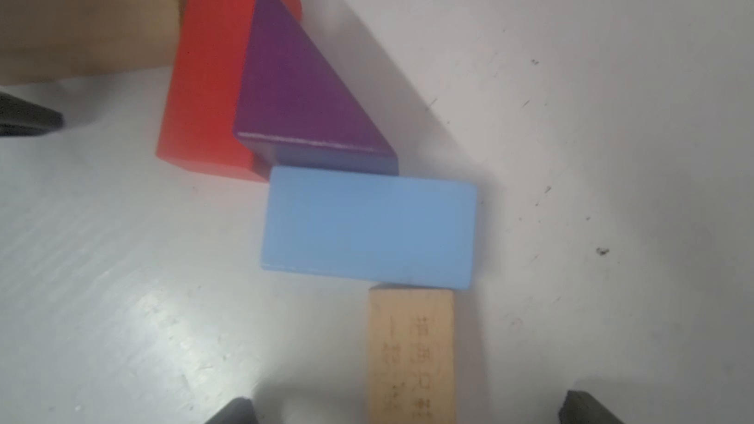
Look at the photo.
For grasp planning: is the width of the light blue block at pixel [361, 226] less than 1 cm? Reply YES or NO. NO
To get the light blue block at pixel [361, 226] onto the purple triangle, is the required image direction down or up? Up
